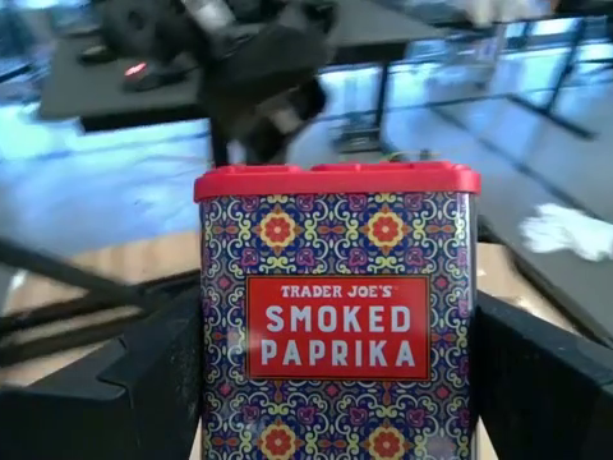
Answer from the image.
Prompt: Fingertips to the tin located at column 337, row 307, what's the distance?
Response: The fingertips are 0.028 metres from the tin located at column 337, row 307.

